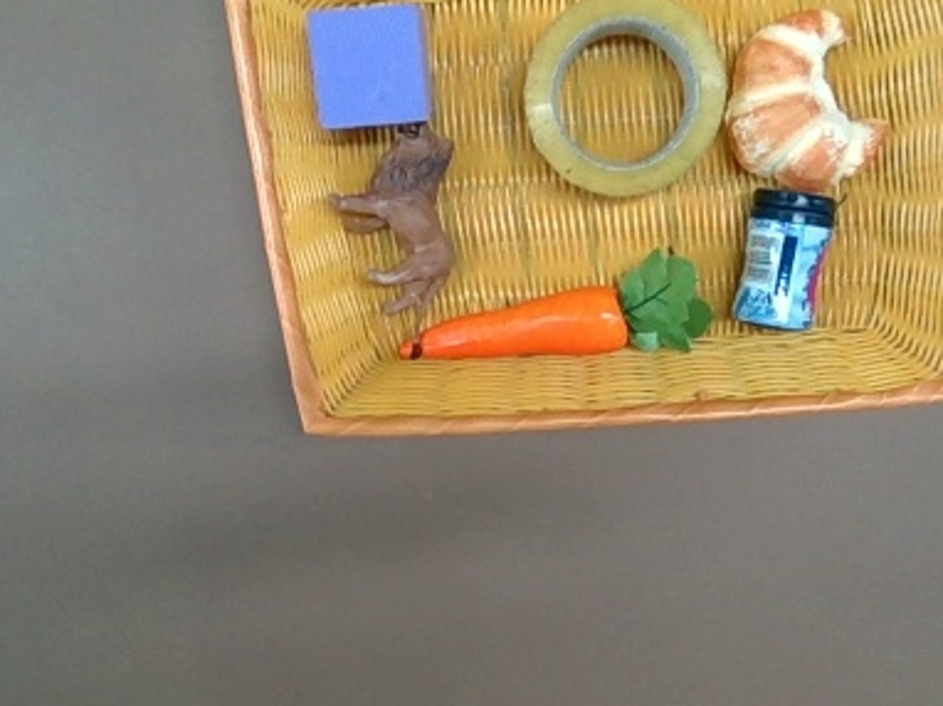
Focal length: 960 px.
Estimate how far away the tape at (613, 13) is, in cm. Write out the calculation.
True size: about 11.0 cm
Opposite edges: (527, 93), (724, 93)
Size in pixels = 724 - 527 = 197 px
Distance from the camera = focal length * true size / size in pixels = 960 * 11.0 / 197 = 53.6 cm
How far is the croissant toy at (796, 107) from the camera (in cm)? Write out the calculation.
True size: about 9.5 cm
Opposite edges: (762, 31), (832, 186)
Size in pixels = sqrt((832 - 762)^2 + (186 - 31)^2) = 170 px
Distance from the camera = focal length * true size / size in pixels = 960 * 9.5 / 170 = 53.6 cm
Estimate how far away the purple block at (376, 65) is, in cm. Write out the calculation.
True size: about 6.2 cm
Opposite edges: (311, 71), (427, 61)
Size in pixels = sqrt((427 - 311)^2 + (71 - 61)^2) = 116 px
Distance from the camera = focal length * true size / size in pixels = 960 * 6.2 / 116 = 51.3 cm
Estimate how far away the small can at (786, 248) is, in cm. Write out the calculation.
True size: about 7.7 cm
Opposite edges: (772, 326), (797, 192)
Size in pixels = sqrt((797 - 772)^2 + (326 - 192)^2) = 136 px
Distance from the camera = focal length * true size / size in pixels = 960 * 7.7 / 136 = 54.4 cm
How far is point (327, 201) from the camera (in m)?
0.571
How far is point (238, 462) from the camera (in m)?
0.638
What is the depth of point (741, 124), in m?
0.536
